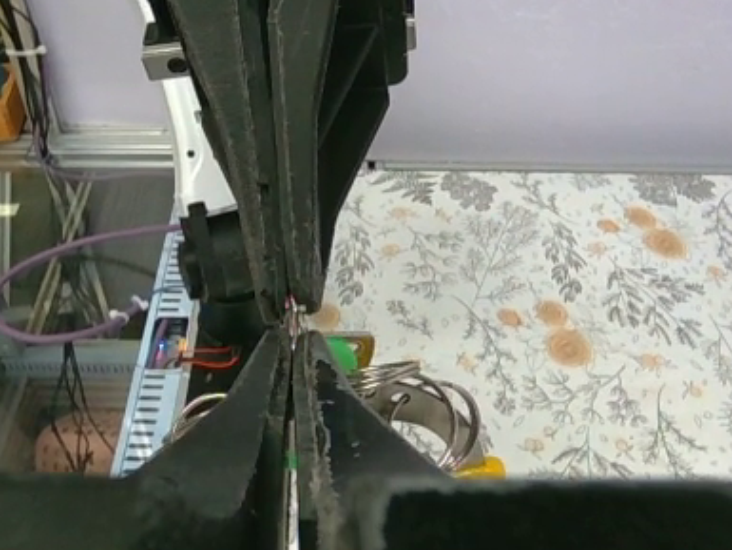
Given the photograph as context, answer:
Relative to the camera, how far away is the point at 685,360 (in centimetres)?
65.1

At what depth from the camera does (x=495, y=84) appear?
0.83 metres

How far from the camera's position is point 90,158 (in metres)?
0.82

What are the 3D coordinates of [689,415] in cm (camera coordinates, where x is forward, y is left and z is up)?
(61.2, -25.3, -11.0)

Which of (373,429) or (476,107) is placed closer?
(373,429)

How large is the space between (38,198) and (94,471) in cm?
34.7

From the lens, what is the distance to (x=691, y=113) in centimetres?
86.5

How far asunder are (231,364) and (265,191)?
46.4cm

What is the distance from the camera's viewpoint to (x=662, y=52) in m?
0.81

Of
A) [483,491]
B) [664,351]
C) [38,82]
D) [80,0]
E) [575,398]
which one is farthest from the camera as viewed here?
[38,82]

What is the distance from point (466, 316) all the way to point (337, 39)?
499 mm

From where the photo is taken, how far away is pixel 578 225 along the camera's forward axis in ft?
2.52

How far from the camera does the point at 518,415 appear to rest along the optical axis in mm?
603

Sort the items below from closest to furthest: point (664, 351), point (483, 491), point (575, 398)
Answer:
point (483, 491) < point (575, 398) < point (664, 351)

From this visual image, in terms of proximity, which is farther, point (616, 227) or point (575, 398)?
point (616, 227)

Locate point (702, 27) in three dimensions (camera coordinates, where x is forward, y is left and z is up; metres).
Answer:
(0.790, -0.346, 0.256)

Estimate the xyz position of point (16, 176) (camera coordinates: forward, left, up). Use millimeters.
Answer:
(788, 387, 109)

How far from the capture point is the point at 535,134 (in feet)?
2.87

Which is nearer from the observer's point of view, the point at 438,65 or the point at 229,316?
the point at 229,316

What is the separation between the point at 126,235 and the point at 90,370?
0.17m

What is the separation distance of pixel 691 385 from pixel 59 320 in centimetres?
54.1

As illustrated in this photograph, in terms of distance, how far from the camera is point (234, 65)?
0.516 feet
